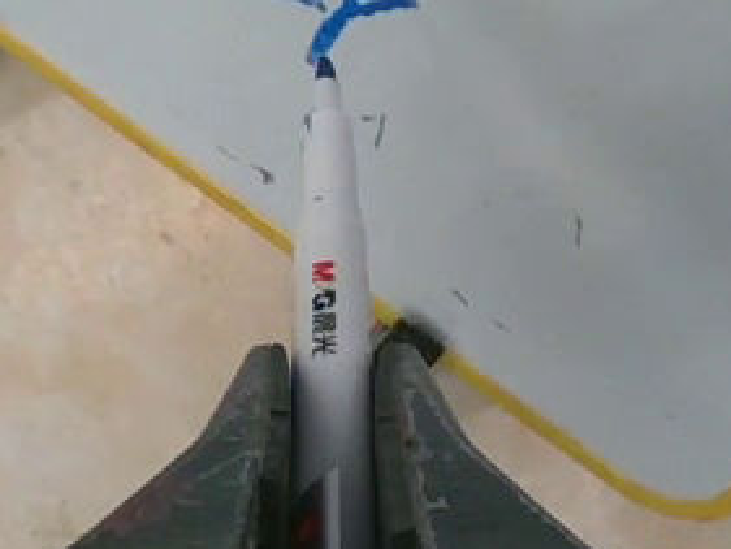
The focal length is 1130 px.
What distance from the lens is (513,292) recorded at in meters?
0.245

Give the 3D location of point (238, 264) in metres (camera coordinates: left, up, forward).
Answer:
(0.034, 0.003, 0.302)

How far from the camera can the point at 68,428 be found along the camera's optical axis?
309 mm

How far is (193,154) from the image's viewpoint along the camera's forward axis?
0.886 feet

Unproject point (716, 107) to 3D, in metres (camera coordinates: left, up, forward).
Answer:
(-0.059, 0.028, 0.187)

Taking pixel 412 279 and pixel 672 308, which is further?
pixel 412 279

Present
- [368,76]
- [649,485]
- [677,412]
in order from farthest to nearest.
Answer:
[649,485]
[677,412]
[368,76]

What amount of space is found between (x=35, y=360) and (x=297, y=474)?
22.7 centimetres

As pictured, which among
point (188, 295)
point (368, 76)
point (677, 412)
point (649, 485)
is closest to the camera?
point (368, 76)

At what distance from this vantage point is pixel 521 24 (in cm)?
19.5

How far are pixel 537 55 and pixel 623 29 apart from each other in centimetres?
1.8

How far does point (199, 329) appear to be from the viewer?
30.4 cm

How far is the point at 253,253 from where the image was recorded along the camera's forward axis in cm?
30.2

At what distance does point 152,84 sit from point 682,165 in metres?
0.125

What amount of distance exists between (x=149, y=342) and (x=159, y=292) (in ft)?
0.045

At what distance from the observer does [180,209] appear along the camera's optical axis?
302mm

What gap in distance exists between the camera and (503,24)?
198 millimetres

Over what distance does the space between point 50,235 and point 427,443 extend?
0.729ft

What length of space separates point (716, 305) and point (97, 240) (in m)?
0.166

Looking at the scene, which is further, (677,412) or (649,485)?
(649,485)

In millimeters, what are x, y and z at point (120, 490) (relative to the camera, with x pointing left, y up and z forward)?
(66, -58, 309)

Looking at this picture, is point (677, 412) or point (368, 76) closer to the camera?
point (368, 76)

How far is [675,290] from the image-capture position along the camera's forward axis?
0.219 metres
